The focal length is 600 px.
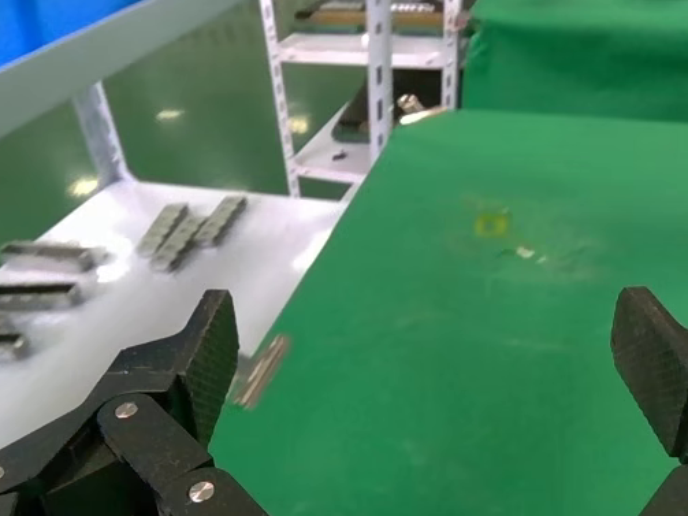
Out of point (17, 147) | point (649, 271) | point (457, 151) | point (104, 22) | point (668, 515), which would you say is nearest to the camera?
point (668, 515)

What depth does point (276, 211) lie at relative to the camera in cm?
88.3

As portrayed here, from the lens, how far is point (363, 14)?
4.916 ft

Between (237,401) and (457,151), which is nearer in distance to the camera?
(237,401)

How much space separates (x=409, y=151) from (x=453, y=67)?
0.69m

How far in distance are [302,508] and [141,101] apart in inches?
123.00

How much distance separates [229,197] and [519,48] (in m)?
0.72

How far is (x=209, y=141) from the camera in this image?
273.0cm

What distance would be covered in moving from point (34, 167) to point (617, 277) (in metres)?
2.80

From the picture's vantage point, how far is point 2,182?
8.718ft

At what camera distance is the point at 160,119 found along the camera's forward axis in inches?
116.23

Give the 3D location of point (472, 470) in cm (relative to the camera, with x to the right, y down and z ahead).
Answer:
(8.5, 14.0, 38.4)

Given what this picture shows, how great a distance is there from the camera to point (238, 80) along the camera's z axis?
3.32m

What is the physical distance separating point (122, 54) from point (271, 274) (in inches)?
18.52

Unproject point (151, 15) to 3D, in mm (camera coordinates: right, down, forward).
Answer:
(-100, -126, 318)

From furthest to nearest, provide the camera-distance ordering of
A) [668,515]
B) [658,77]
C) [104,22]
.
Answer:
1. [658,77]
2. [104,22]
3. [668,515]

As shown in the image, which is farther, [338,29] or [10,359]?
[338,29]

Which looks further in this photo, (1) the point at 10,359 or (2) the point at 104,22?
(1) the point at 10,359

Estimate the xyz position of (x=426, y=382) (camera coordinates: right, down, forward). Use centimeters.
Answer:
(6.3, 9.5, 45.0)

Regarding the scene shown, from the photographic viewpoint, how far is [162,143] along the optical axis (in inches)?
108.03

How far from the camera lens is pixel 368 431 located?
1.367ft

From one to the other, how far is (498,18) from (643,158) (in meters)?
0.64

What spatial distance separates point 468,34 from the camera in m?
1.30
